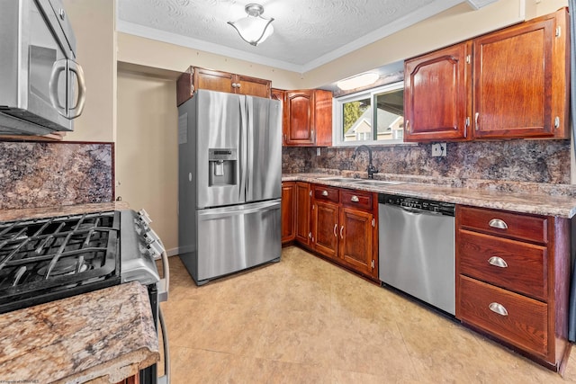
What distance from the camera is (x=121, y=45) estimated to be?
8.79ft

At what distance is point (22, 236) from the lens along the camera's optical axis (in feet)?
3.00

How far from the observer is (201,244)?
8.16ft

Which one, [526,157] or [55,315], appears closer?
[55,315]

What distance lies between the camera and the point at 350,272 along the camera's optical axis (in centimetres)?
279

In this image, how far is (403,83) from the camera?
9.08 ft

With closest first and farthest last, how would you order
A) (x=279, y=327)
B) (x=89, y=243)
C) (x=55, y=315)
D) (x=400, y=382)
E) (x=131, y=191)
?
(x=55, y=315), (x=89, y=243), (x=400, y=382), (x=279, y=327), (x=131, y=191)

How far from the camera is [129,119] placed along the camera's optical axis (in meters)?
3.00

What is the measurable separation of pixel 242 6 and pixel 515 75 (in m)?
2.16

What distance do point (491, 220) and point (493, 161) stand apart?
799 mm

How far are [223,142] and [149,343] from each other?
89.6 inches

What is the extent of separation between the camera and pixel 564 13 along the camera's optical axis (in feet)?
5.44

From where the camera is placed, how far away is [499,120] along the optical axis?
1.93m

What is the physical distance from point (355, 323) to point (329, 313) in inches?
8.1

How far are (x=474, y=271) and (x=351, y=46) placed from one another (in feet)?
8.58

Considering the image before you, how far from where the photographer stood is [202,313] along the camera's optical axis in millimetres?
2082

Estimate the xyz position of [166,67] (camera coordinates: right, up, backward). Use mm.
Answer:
(-1286, 1319, -2908)

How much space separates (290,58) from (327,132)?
1.09m

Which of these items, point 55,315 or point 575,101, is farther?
point 575,101

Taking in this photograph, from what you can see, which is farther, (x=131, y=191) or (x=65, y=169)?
(x=131, y=191)

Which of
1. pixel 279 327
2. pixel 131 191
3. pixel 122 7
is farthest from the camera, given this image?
pixel 131 191

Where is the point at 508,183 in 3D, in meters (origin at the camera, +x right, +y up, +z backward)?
(1.71, 0.06, -2.12)

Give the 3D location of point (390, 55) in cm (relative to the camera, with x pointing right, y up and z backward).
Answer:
(101, 135, -271)
